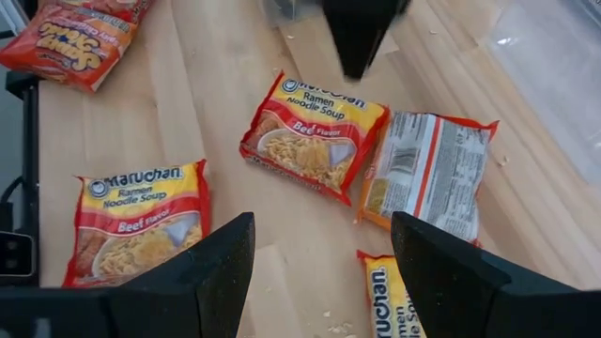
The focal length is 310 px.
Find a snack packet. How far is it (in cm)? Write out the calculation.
Location: (310, 137)
Edges: (257, 110), (365, 155)
Apparent size = sqrt((365 - 257)**2 + (155 - 110)**2) = 117 px
Real size ~ 12.8 cm
Distance from the camera = focal length * real size / apparent size = 310 * 12.8 / 117 = 33.9 cm
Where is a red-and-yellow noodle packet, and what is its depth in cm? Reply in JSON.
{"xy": [395, 319], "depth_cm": 25.0}
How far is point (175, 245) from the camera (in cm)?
28.7
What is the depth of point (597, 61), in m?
0.375
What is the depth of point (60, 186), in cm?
35.2
